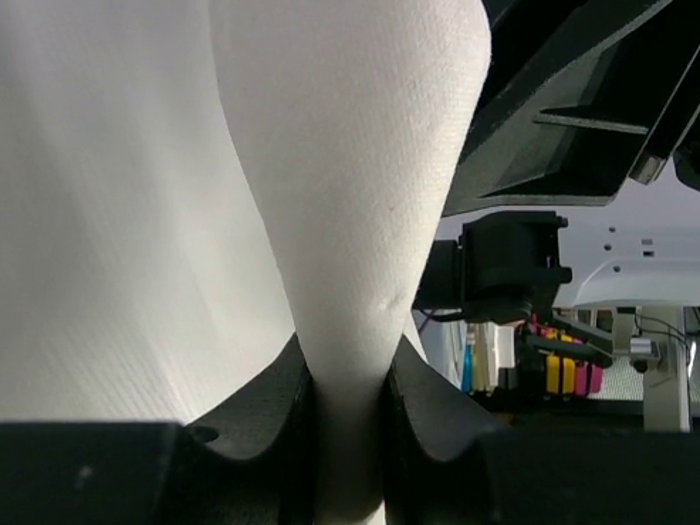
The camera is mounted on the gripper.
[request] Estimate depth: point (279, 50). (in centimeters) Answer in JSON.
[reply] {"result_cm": 8}
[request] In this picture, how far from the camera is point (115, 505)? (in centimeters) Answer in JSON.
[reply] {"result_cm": 3}
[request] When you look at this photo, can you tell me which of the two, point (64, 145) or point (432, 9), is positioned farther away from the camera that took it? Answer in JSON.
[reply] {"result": "point (64, 145)"}
